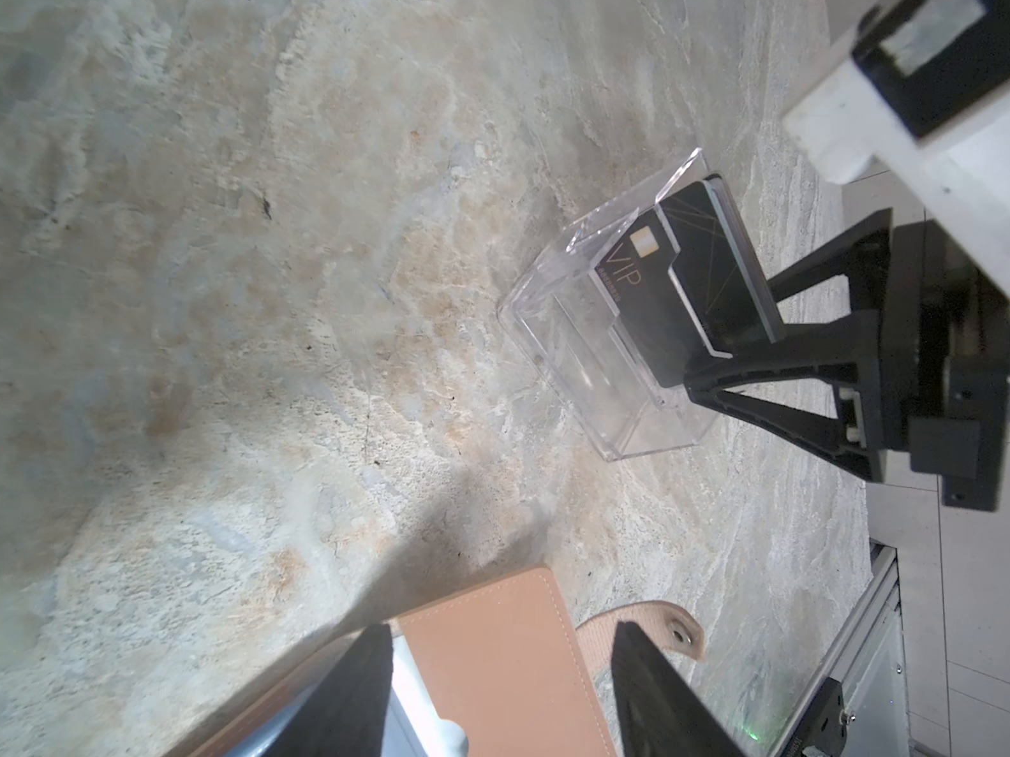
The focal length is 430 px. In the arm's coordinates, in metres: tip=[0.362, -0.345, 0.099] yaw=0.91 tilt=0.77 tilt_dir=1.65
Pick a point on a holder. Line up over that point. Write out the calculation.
Holder: pixel (480, 688)
Going straight down, the gripper lands at: (379, 542)
Error right in the image ≈ 0.034 m
Error up in the image ≈ -0.055 m
Image right, in the arm's axes = (cos(yaw), sin(yaw)) = (cos(0.91), sin(0.91)) = (0.614, 0.790)
Image up, in the arm's axes = (-sin(yaw), cos(yaw)) = (-0.790, 0.614)
Move = error right * image right + error up * image up = 0.034 * (0.614, 0.790) + (-0.055) * (-0.790, 0.614) = (0.064, -0.007) m
Target = tip + move = (0.362, -0.345) + (0.064, -0.007) = (0.426, -0.352) m
Length of the move = sqrt(0.064^2 + (-0.007)^2) = 0.064 m
Lined up before moving (within 0.02 m)? 0.064 >= 0.02, so no
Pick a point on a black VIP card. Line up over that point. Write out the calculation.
Black VIP card: pixel (660, 282)
Going straight down, the gripper lands at: (379, 542)
Error right in the image ≈ 0.101 m
Error up in the image ≈ 0.095 m
Image right, in the arm's axes = (cos(yaw), sin(yaw)) = (cos(0.91), sin(0.91)) = (0.614, 0.790)
Image up, in the arm's axes = (-sin(yaw), cos(yaw)) = (-0.790, 0.614)
Move = error right * image right + error up * image up = 0.101 * (0.614, 0.790) + 0.095 * (-0.790, 0.614) = (-0.013, 0.138) m
Target = tip + move = (0.362, -0.345) + (-0.013, 0.138) = (0.349, -0.207) m
Length of the move = sqrt((-0.013)^2 + 0.138^2) = 0.139 m
Lined up before moving (within 0.02 m)? 0.139 >= 0.02, so no
